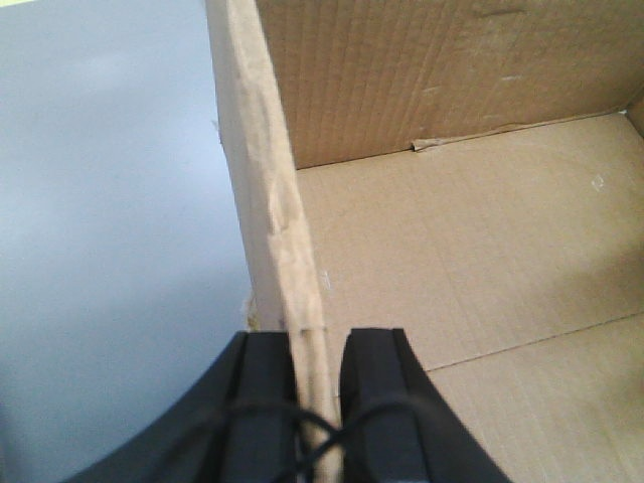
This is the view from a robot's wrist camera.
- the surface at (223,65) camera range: 5.1 inches.
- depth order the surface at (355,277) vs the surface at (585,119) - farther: The surface at (585,119).
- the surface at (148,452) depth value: 2.7 inches.
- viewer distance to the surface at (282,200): 3.8 inches.
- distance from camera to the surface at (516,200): 13.5 inches.
